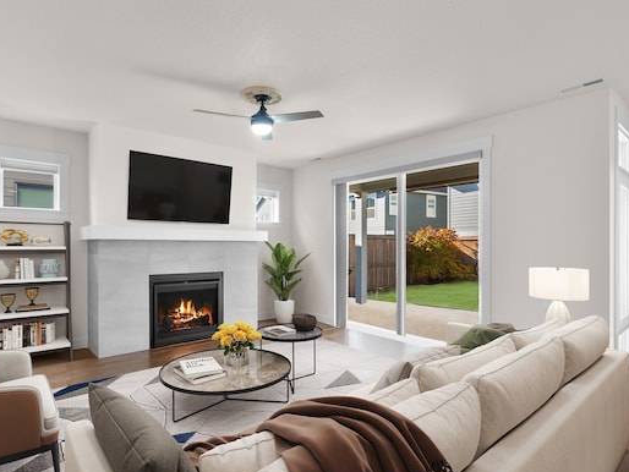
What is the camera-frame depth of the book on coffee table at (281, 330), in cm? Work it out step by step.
Edges: (262, 331), (296, 331)
Actual span parallel to the image plane: about 33.1 cm
Span in the image = 296 - 262 = 34 px
Focal length: about 390 px
Distance from the camera = focal length * actual span / span in the image = 390 * 33.1 / 34 = 379.7 cm
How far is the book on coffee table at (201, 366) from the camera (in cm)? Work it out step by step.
Edges: (180, 369), (220, 364)
Actual span parallel to the image plane: about 30.6 cm
Span in the image = sqrt((220 - 180)^2 + (369 - 364)^2) = 40 px
Distance from the camera = focal length * actual span / span in the image = 390 * 30.6 / 40 = 298.4 cm
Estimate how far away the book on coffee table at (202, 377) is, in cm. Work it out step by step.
Edges: (173, 372), (225, 375)
Actual span parallel to the image plane: about 38.0 cm
Span in the image = sqrt((225 - 173)^2 + (375 - 372)^2) = 52 px
Distance from the camera = focal length * actual span / span in the image = 390 * 38.0 / 52 = 285.0 cm
